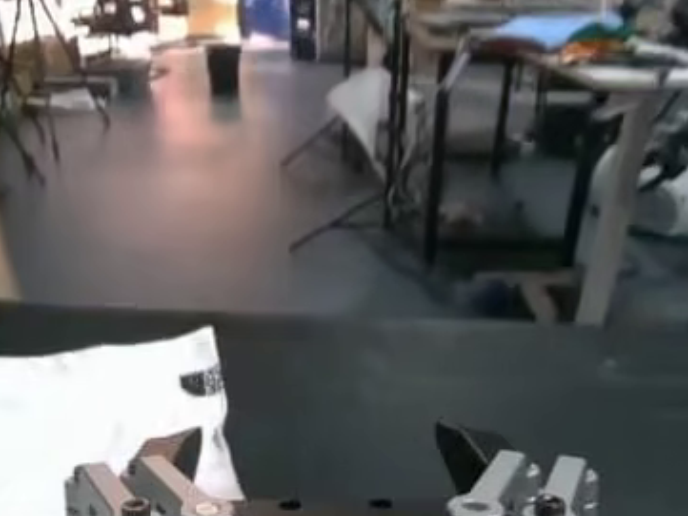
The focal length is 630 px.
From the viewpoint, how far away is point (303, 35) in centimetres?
621.8

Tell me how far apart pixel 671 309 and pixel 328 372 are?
191.4 centimetres

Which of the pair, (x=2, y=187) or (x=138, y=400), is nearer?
(x=138, y=400)

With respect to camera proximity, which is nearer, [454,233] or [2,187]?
[454,233]

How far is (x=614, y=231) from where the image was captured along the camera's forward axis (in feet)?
5.017

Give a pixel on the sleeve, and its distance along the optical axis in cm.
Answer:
(88, 417), 35.6 cm

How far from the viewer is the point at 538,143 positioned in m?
3.657

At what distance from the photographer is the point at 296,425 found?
359 mm

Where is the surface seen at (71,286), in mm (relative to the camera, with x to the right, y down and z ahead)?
(-970, 101, 2149)

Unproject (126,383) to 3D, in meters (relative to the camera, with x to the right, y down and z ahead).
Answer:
(-0.139, 0.080, 0.387)

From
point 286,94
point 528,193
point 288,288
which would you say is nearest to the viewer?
point 288,288

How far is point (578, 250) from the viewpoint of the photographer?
2.398 meters

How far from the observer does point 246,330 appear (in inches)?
17.55

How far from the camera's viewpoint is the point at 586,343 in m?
0.442

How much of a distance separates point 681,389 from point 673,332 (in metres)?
0.068

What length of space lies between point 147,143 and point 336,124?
3.759 ft

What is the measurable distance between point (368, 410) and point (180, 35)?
621.0 centimetres

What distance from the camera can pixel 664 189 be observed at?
2.441 meters
